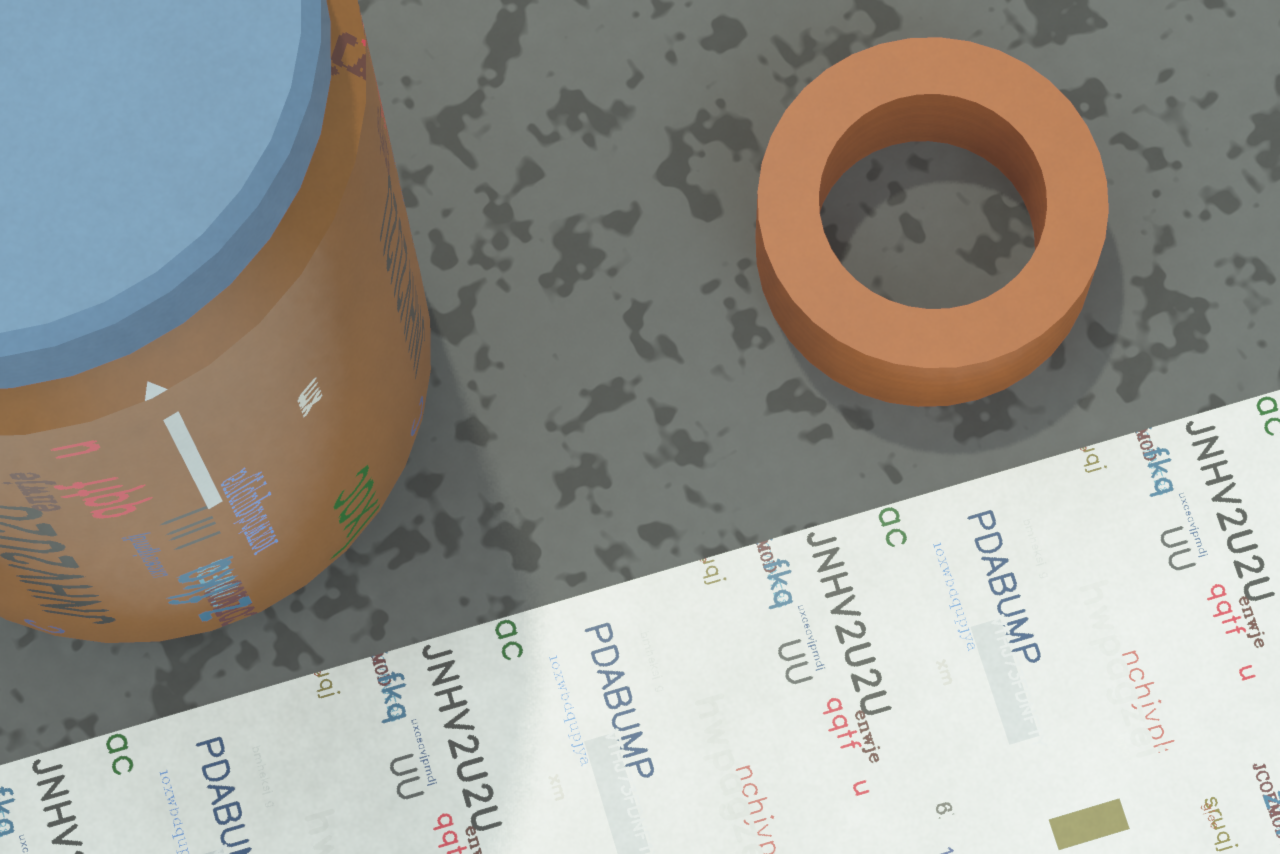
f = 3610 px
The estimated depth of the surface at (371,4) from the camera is 536 millimetres.
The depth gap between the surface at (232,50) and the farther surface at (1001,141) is 124 millimetres.
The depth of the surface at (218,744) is 505 millimetres.
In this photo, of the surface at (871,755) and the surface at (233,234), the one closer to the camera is the surface at (233,234).
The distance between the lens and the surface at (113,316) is 387 millimetres.
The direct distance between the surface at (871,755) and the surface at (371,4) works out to 134 millimetres.
